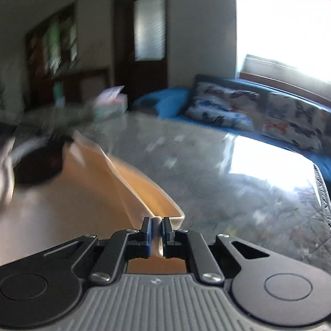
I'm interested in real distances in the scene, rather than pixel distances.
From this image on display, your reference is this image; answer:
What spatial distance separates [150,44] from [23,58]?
334.7 centimetres

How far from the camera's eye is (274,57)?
193.7 cm

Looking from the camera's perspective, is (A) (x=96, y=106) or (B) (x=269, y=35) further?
(B) (x=269, y=35)

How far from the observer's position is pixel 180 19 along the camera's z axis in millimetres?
1639

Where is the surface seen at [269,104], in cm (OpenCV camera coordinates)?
(95.9, -57.1, 148.3)

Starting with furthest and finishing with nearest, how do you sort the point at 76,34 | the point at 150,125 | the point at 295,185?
the point at 76,34 → the point at 150,125 → the point at 295,185

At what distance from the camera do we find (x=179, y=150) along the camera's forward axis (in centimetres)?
41.8

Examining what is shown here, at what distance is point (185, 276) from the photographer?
5.4 centimetres

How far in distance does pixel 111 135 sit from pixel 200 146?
0.23 m

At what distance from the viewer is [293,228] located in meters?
0.23

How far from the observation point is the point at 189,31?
1.68 m

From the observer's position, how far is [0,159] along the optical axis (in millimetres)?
218

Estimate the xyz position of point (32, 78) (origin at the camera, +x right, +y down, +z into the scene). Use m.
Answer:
(-3.150, -2.171, 3.358)

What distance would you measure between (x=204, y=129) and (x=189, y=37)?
1.77m

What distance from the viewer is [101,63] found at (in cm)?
238.0

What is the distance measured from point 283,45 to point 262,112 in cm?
133.4

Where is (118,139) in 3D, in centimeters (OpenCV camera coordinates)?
(-12.0, -6.8, 46.9)

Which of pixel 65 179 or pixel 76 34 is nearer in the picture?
pixel 65 179

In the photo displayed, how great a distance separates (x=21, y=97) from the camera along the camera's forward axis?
3192 mm

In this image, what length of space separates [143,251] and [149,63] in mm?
2623

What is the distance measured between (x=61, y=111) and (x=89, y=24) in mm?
2501

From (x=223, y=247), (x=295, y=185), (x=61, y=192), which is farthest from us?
(x=295, y=185)

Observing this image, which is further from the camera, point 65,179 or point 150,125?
point 150,125
